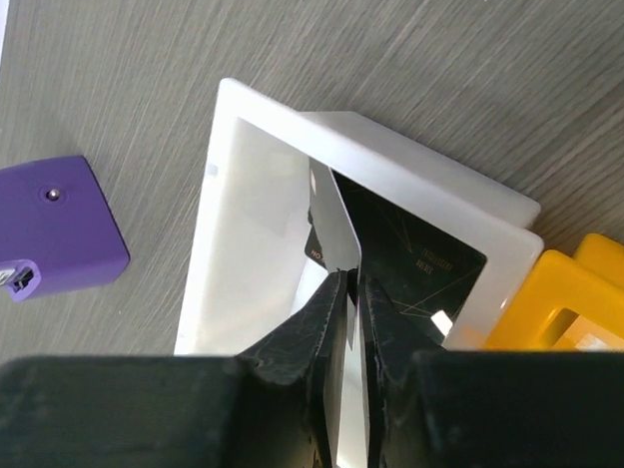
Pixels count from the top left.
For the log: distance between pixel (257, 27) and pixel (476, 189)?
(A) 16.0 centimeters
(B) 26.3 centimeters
A
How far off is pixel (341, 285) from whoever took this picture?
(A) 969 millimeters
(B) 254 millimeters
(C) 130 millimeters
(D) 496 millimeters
C
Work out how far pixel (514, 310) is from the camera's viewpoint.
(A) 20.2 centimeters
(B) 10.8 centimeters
B
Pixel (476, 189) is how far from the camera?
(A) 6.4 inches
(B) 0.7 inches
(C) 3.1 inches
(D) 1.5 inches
A
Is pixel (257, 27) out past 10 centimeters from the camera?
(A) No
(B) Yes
B
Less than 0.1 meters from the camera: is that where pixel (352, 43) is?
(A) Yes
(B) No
B
